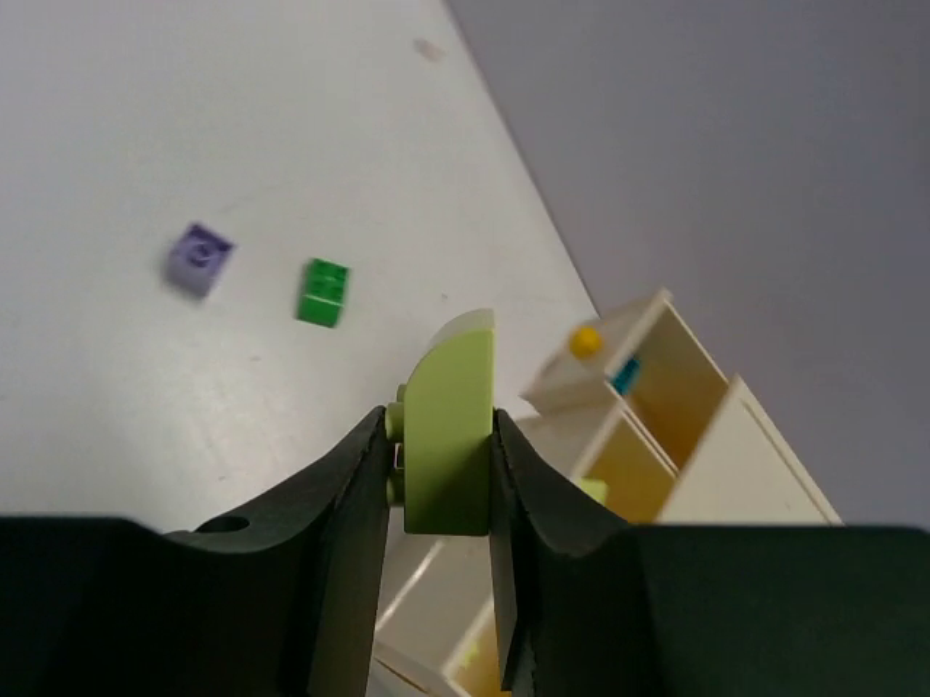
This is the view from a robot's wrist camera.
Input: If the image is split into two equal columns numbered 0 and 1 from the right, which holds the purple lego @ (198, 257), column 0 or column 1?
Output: column 1
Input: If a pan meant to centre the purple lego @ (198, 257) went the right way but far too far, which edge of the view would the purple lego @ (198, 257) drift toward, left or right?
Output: right
